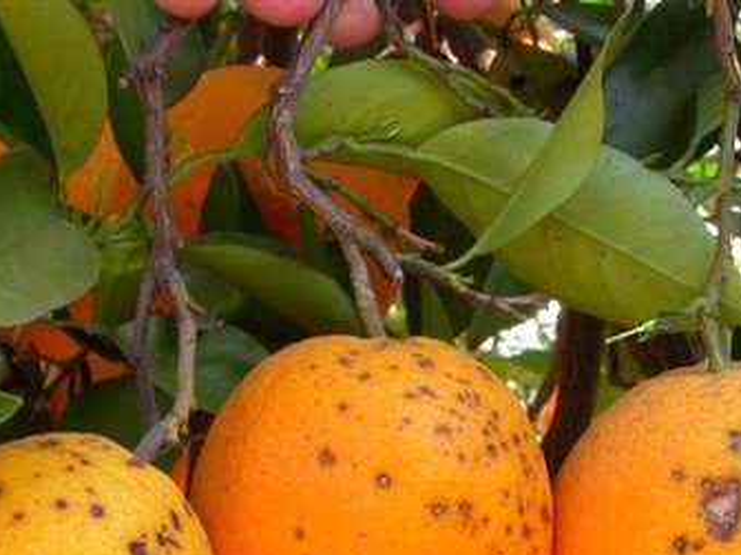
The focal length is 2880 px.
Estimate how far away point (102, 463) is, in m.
0.510
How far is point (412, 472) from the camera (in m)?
0.526
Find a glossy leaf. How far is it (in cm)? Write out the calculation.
Position in the image: (587, 233)
Endpoints: (425, 144), (704, 288)
Span in the image = √((704 - 425)² + (288 - 144)²) = 314 px
Actual span ≈ 6.2 cm
Depth = focal length · actual span / span in the image = 2880 · 6.2 / 314 = 56.9 cm
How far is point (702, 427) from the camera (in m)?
0.542
